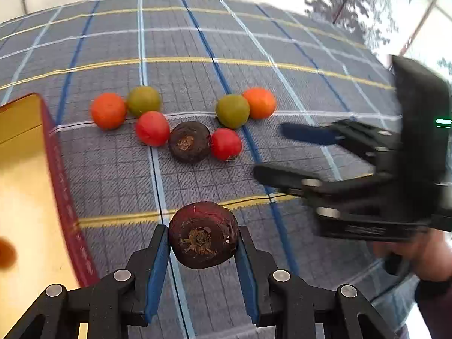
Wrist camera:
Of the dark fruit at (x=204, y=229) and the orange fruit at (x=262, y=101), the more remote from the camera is the orange fruit.
